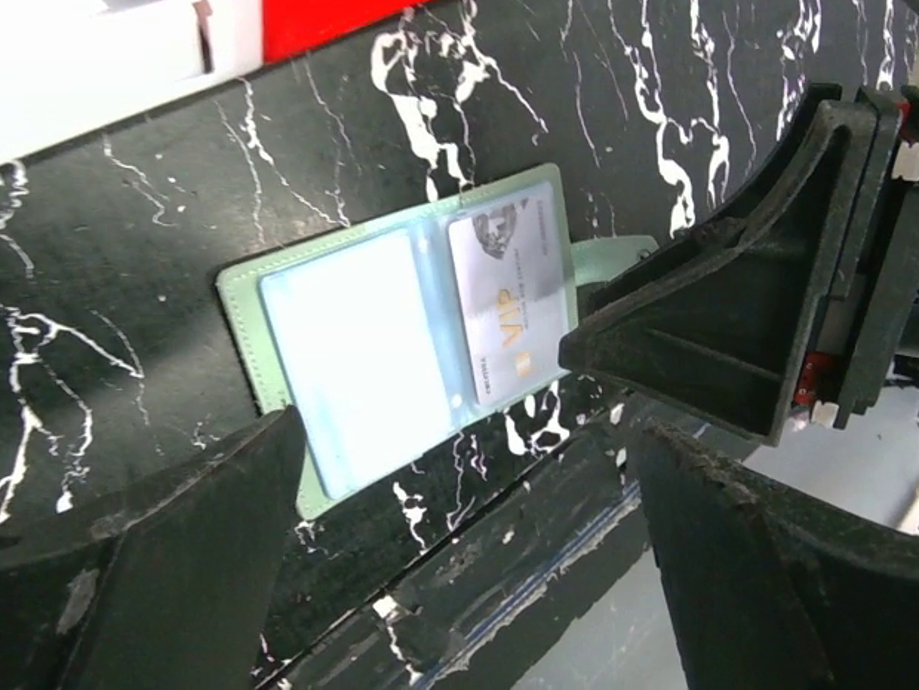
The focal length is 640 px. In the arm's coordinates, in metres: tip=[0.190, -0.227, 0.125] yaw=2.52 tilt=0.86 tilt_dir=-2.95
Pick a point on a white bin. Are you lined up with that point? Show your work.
White bin: pixel (5, 67)
Where the gripper would land, going straight down: (283, 324)
Error right in the image ≈ -0.071 m
Error up in the image ≈ 0.076 m
Image right, in the arm's axes = (cos(yaw), sin(yaw)) = (cos(2.52), sin(2.52)) = (-0.813, 0.582)
Image up, in the arm's axes = (-sin(yaw), cos(yaw)) = (-0.582, -0.813)
Move = error right × image right + error up × image up = -0.071 × (-0.813, 0.582) + 0.076 × (-0.582, -0.813) = (0.013, -0.103) m
Target = tip + move = (0.190, -0.227) + (0.013, -0.103) = (0.203, -0.330) m
Distance to move = √(0.013² + (-0.103)²) = 0.104 m
Lined up (within 0.02 m)? 0.104 ≥ 0.02, so no
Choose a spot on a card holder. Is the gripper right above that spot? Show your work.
Card holder: pixel (349, 350)
Where the gripper would land, going straight down: (283, 324)
Error right in the image ≈ 0.025 m
Error up in the image ≈ -0.014 m
Image right, in the arm's axes = (cos(yaw), sin(yaw)) = (cos(2.52), sin(2.52)) = (-0.813, 0.582)
Image up, in the arm's axes = (-sin(yaw), cos(yaw)) = (-0.582, -0.813)
Move = error right × image right + error up × image up = 0.025 × (-0.813, 0.582) + (-0.014) × (-0.582, -0.813) = (-0.012, 0.026) m
Target = tip + move = (0.190, -0.227) + (-0.012, 0.026) = (0.178, -0.201) m
Distance to move = √((-0.012)² + 0.026²) = 0.029 m
Lined up (within 0.02 m)? 0.029 ≥ 0.02, so no
